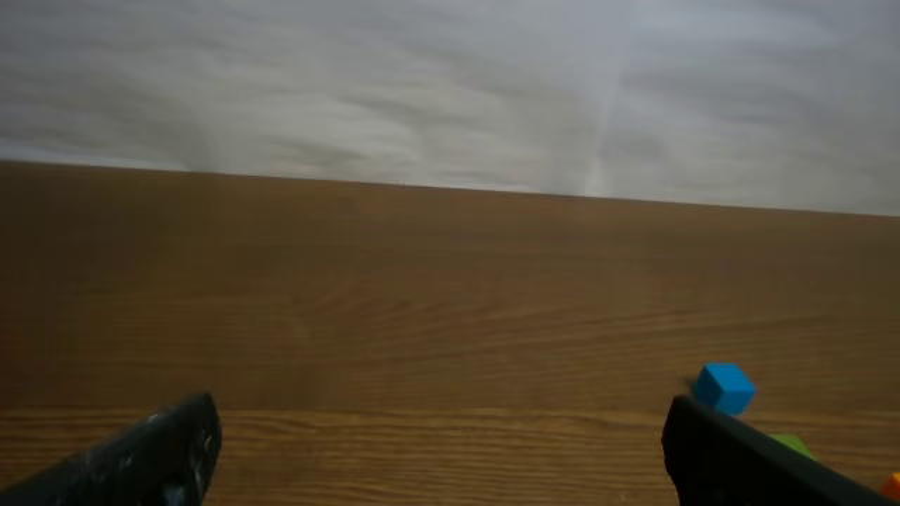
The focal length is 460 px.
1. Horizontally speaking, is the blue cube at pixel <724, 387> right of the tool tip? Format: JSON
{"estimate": true}
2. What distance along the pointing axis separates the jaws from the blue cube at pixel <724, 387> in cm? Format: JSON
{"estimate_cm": 18.7}
